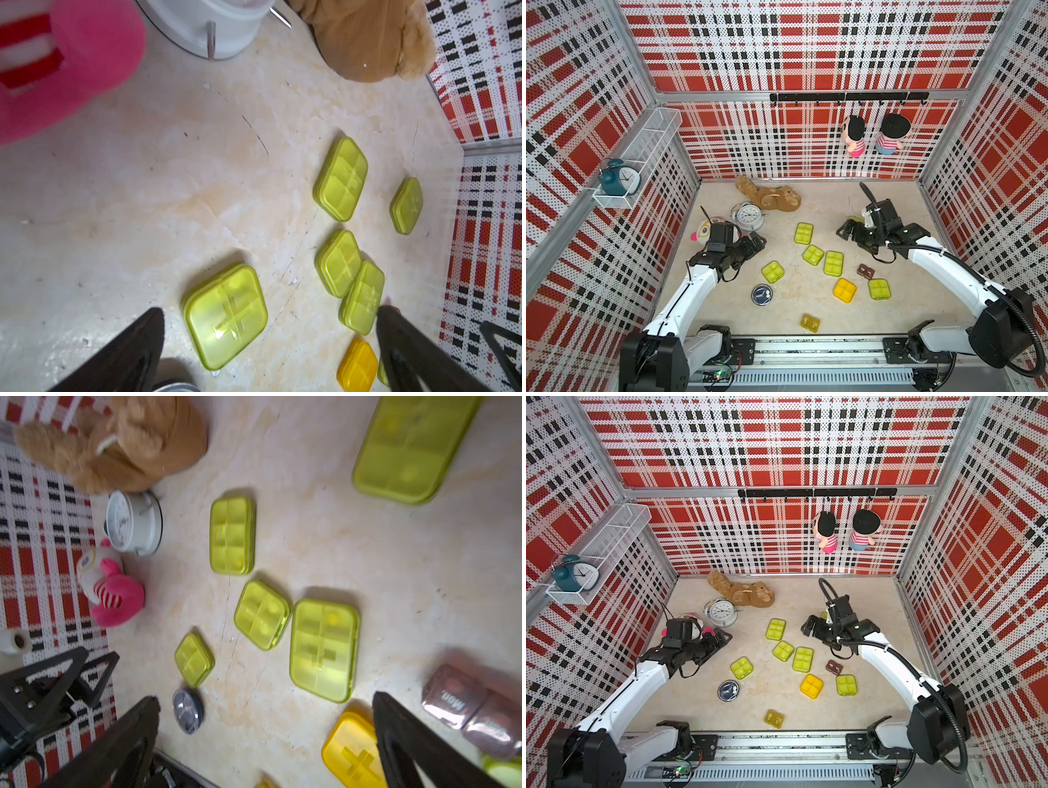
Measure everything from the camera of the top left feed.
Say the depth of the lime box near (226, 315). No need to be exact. 20cm
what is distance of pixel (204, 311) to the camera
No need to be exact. 19cm
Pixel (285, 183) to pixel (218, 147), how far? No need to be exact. 9cm
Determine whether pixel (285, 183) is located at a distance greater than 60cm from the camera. no
